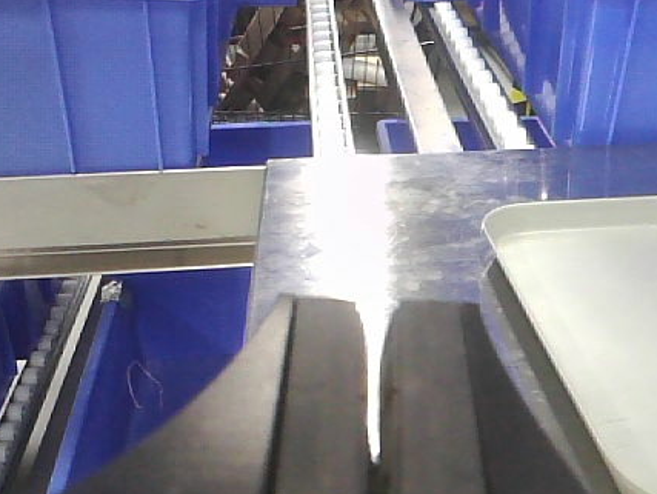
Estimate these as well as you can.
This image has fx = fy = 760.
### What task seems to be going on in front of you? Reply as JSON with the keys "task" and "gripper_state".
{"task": "possibly preparing to pick or place items at a workstation with bins and a tray", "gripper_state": "nothing visibly held"}

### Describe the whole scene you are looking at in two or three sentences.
Two dark gripper fingers point forward over a shiny metal surface that reflects a bright light, with a pale, shallow tray on the right. Blue plastic bins sit around the surface, and rails lined with small rollers run between them. Through the gap at the top, wire mesh and some cluttered objects are visible in the background.

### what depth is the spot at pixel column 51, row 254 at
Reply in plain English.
I'd estimate 63.4 cm.

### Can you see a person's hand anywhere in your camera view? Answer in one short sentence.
No, there is no person's hand in view.

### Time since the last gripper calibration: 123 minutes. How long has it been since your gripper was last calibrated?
123 minutes

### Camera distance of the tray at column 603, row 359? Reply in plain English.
35.3 cm, roughly.

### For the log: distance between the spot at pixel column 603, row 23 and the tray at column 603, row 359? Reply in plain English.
Estimated: 31.5 cm.

